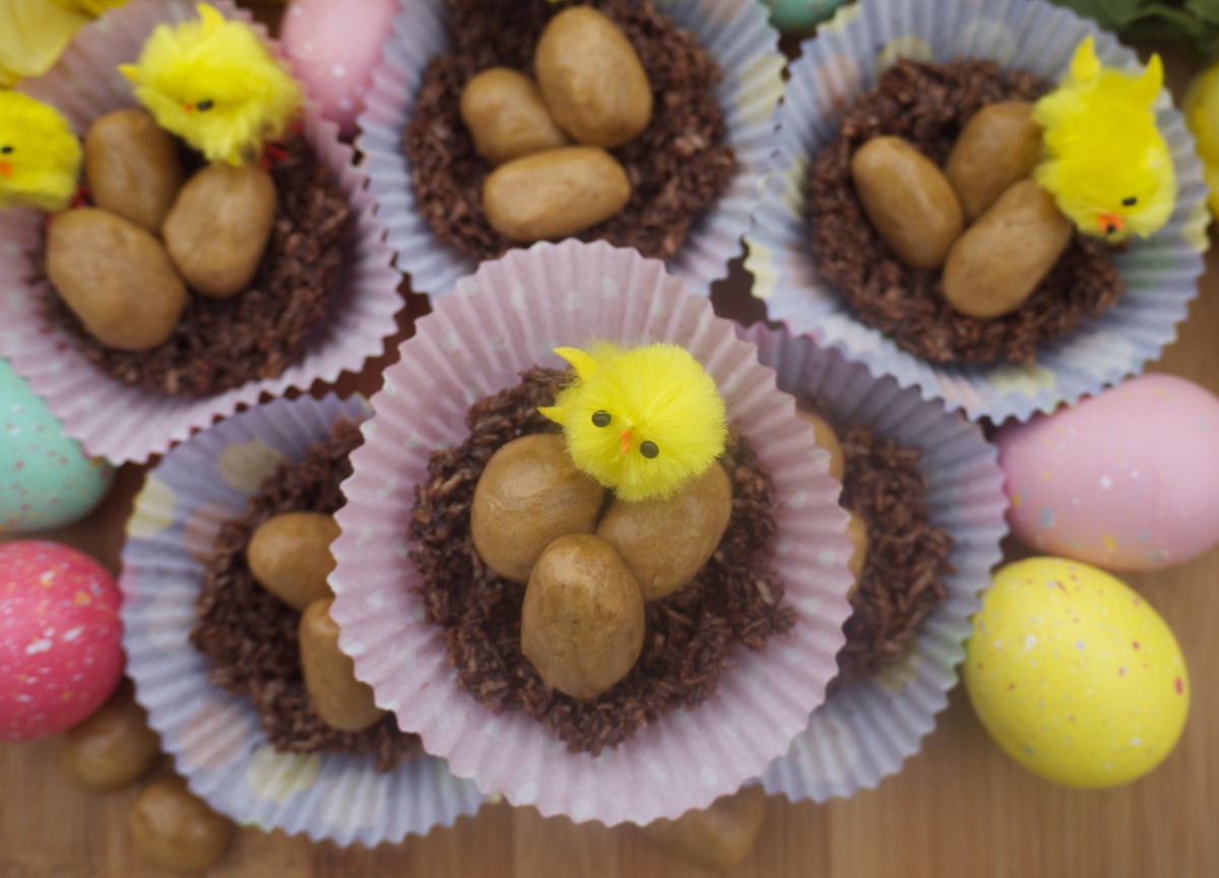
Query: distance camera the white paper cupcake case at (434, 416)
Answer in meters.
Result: 0.168
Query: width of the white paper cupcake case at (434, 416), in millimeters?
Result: 68
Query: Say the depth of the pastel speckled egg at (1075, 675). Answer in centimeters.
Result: 17.3
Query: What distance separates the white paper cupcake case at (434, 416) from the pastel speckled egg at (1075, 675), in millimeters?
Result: 96
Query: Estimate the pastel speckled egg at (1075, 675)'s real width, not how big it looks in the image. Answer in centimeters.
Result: 3.5
